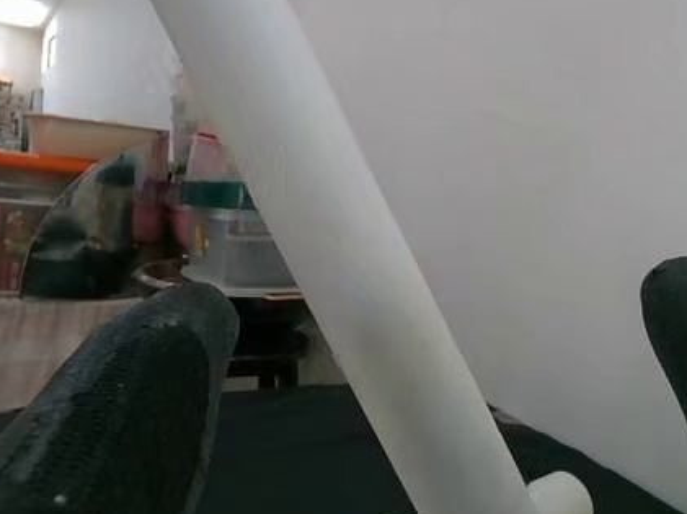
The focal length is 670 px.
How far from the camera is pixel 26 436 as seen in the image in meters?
0.067

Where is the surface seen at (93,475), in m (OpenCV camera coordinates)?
(-0.023, 0.020, 0.066)

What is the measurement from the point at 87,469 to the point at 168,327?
0.070ft

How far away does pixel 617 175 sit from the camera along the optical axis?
30.89 inches

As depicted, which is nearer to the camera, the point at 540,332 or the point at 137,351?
the point at 137,351

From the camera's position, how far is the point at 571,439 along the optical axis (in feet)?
2.759

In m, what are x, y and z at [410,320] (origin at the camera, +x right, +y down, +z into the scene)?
(0.014, 0.013, 0.138)

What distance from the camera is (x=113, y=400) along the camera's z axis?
7.2cm

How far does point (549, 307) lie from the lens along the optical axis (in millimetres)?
867

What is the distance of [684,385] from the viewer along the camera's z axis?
8.5 centimetres

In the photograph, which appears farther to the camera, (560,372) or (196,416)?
(560,372)

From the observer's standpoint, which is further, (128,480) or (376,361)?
(376,361)

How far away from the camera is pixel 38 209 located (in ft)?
4.295

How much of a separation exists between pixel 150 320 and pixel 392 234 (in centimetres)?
6.6

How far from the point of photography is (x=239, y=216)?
3.745 feet

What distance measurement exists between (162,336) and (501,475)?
9.5 centimetres

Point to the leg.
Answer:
(312, 225)
